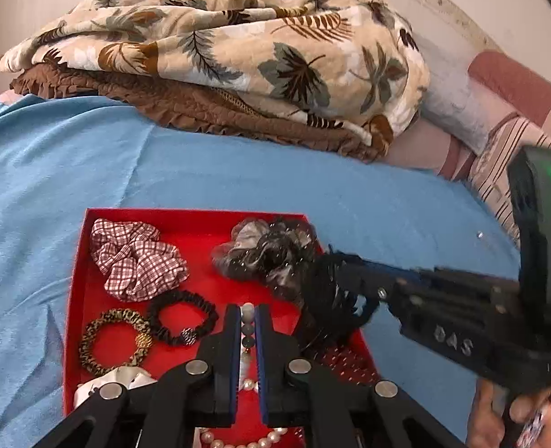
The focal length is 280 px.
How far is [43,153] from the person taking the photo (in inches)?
11.74

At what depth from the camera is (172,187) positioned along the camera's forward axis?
13.15 inches

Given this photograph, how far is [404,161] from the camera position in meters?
0.675

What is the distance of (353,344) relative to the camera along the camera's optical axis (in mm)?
222

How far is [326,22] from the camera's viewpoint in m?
0.451

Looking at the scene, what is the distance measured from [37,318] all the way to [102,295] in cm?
6.7

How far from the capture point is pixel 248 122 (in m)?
0.480

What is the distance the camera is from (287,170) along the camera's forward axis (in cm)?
45.3

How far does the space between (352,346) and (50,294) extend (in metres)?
0.273

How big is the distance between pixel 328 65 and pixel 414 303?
457mm

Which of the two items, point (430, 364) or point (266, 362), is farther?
point (430, 364)

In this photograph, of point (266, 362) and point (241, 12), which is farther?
point (241, 12)

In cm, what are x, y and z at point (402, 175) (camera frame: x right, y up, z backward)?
(31.0, 11.9, -61.8)

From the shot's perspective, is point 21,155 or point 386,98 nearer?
point 21,155

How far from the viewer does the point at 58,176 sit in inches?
10.99

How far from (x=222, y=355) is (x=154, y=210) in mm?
201

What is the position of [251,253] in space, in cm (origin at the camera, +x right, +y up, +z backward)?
(-2.0, -2.5, -23.6)
